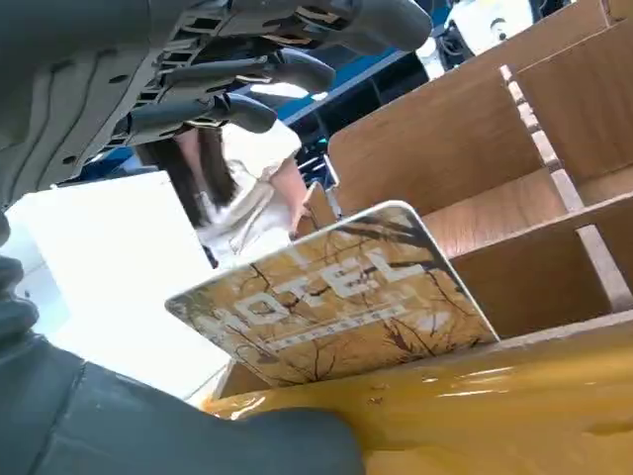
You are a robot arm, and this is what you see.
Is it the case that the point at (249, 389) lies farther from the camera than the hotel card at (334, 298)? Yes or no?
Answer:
Yes
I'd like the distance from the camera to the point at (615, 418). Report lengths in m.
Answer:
0.068m
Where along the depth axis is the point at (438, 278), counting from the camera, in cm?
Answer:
7.2cm
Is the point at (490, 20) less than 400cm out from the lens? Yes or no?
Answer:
Yes
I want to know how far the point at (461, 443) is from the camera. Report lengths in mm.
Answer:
81mm
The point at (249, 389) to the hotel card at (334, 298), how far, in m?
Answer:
0.057m
